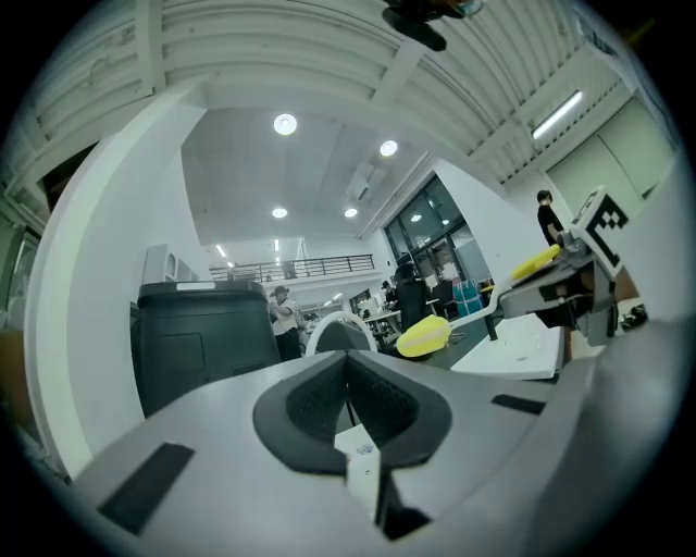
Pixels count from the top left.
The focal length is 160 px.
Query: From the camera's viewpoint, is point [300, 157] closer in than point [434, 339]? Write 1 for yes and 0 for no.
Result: 0
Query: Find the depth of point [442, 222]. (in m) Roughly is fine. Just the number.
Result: 5.1
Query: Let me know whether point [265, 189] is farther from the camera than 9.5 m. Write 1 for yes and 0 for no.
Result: 0
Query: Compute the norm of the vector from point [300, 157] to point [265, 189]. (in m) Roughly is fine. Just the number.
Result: 1.5
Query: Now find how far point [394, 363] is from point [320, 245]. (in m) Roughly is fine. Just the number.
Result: 7.1
